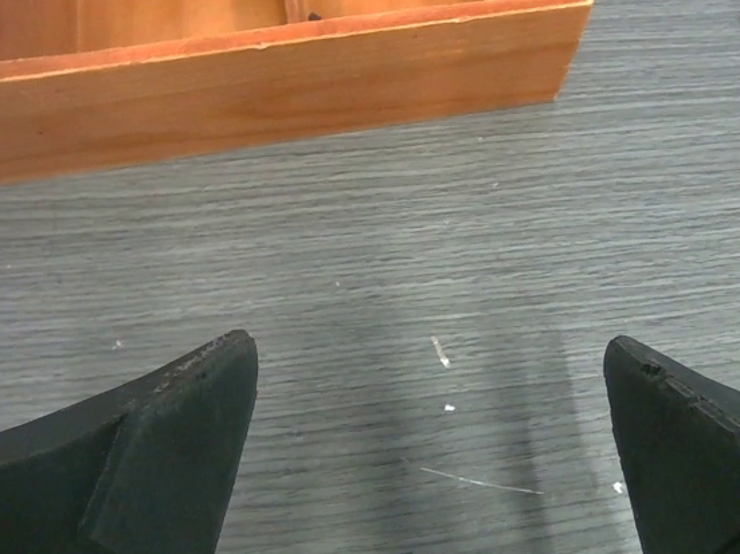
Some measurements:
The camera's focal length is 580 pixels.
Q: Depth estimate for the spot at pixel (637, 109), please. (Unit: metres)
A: Approx. 0.210 m
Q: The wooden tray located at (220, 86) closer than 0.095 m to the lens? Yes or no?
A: No
